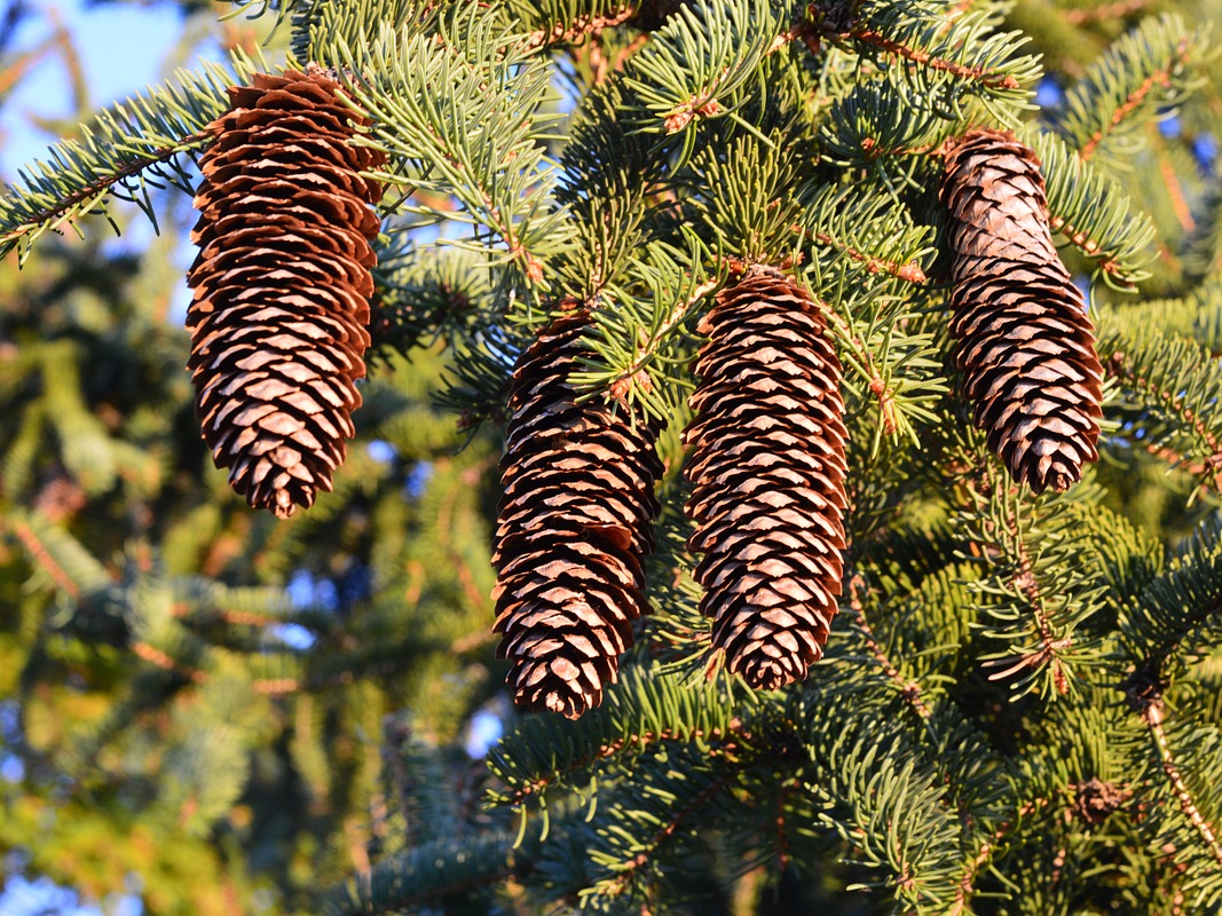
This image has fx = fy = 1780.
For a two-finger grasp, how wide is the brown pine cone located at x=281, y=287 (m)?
0.047 meters
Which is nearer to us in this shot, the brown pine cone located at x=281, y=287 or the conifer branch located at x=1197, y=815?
the brown pine cone
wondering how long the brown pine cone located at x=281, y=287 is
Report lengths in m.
0.116 meters
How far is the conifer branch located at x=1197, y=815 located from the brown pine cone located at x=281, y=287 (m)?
0.314 meters
